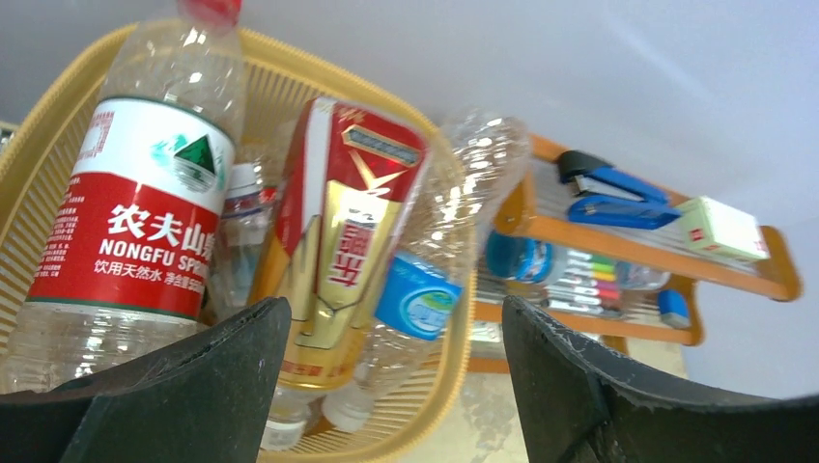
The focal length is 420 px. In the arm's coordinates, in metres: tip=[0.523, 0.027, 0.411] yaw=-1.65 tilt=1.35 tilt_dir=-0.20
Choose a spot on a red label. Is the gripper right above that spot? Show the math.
Red label: at (128, 245)
Spot straight below the gripper: (329, 342)
Offset right in the image ≈ -0.090 m
Offset up in the image ≈ 0.024 m
Image right, in the arm's axes = (cos(yaw), sin(yaw)) = (cos(-1.65), sin(-1.65)) = (-0.079, -0.997)
Image up, in the arm's axes = (-sin(yaw), cos(yaw)) = (0.997, -0.079)
Move = offset right × image right + offset up × image up = -0.090 × (-0.079, -0.997) + 0.024 × (0.997, -0.079) = (0.031, 0.088) m
New position = tip + move = (0.523, 0.027) + (0.031, 0.088) = (0.554, 0.115) m
Distance to move = √(0.031² + 0.088²) = 0.093 m
Lined up (within 0.02 m)? 0.093 ≥ 0.02, so no
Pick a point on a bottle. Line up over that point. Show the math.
Bottle: at (109, 309)
Spot straight below the gripper: (329, 342)
Offset right in the image ≈ -0.090 m
Offset up in the image ≈ 0.000 m
Image right, in the arm's axes = (cos(yaw), sin(yaw)) = (cos(-1.65), sin(-1.65)) = (-0.079, -0.997)
Image up, in the arm's axes = (-sin(yaw), cos(yaw)) = (0.997, -0.079)
Move = offset right × image right + offset up × image up = -0.090 × (-0.079, -0.997) + 0.000 × (0.997, -0.079) = (0.007, 0.090) m
New position = tip + move = (0.523, 0.027) + (0.007, 0.090) = (0.530, 0.117) m
Distance to move = √(0.007² + 0.090²) = 0.090 m
Lined up to begin with (within 0.02 m)? 0.090 ≥ 0.02, so no
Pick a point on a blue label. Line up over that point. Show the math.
Blue label: at (419, 298)
Spot straight below the gripper: (329, 342)
Offset right in the image ≈ 0.054 m
Offset up in the image ≈ 0.033 m
Image right, in the arm's axes = (cos(yaw), sin(yaw)) = (cos(-1.65), sin(-1.65)) = (-0.079, -0.997)
Image up, in the arm's axes = (-sin(yaw), cos(yaw)) = (0.997, -0.079)
Move = offset right × image right + offset up × image up = 0.054 × (-0.079, -0.997) + 0.033 × (0.997, -0.079) = (0.029, -0.056) m
New position = tip + move = (0.523, 0.027) + (0.029, -0.056) = (0.552, -0.029) m
Distance to move = √(0.029² + (-0.056)²) = 0.063 m
Lined up to begin with (within 0.02 m)? 0.063 ≥ 0.02, so no
